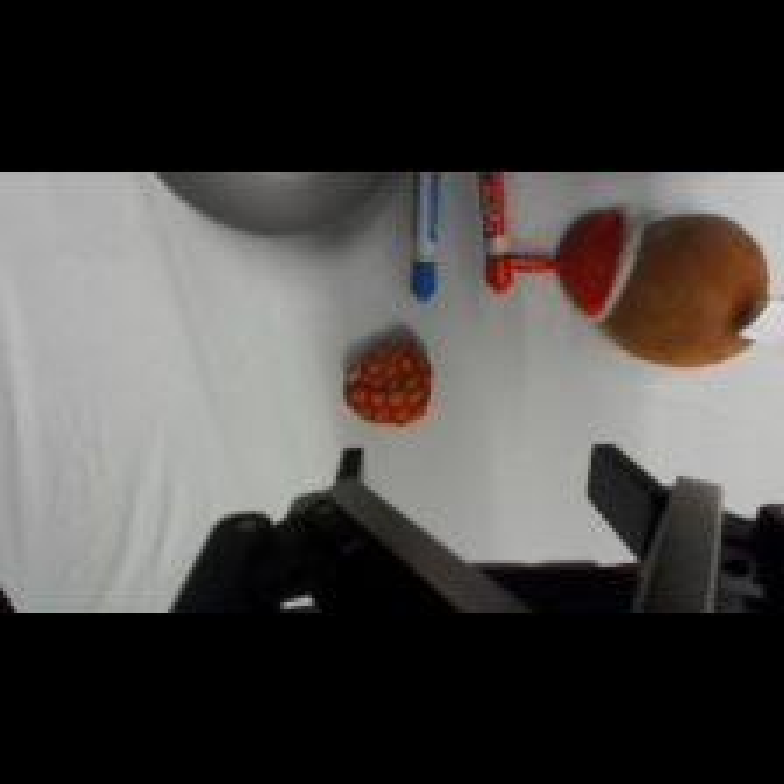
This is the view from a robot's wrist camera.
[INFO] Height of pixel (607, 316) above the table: 4.9 centimeters
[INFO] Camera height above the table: 34.8 centimeters
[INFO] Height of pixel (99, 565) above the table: 0.0 centimeters
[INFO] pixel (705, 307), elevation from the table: 8.1 centimeters
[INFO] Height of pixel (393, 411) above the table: 5.4 centimeters
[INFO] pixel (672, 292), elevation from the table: 7.4 centimeters
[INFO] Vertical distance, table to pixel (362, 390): 4.8 centimeters
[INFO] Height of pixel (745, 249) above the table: 7.5 centimeters
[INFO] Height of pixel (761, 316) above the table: 10.0 centimeters
